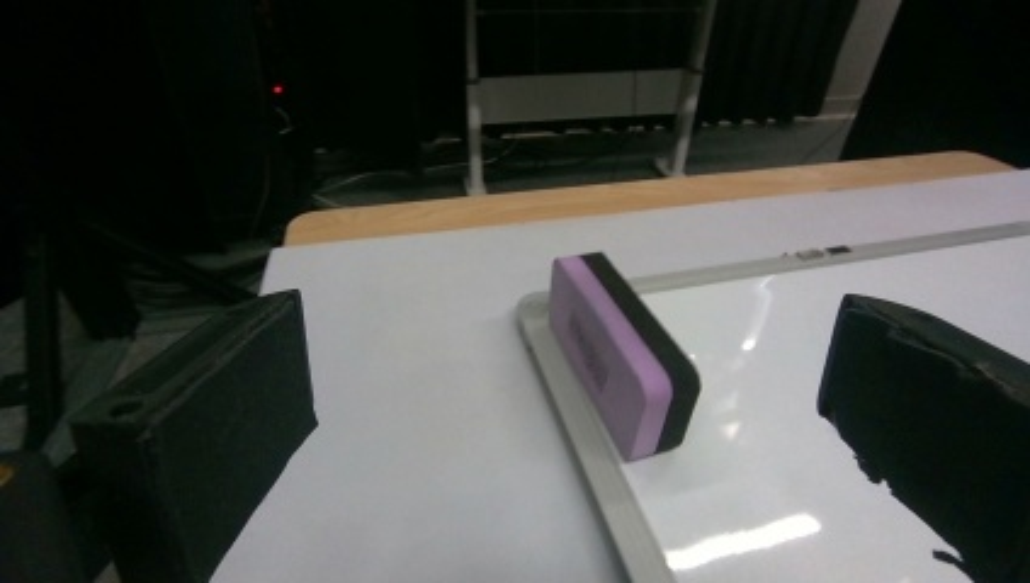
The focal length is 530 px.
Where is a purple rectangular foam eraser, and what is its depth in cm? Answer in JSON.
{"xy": [623, 355], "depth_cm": 23.0}
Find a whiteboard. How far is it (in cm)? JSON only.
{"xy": [751, 506], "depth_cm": 22.9}
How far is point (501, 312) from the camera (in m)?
0.348
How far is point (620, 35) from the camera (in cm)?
178.3
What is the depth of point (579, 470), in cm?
25.1
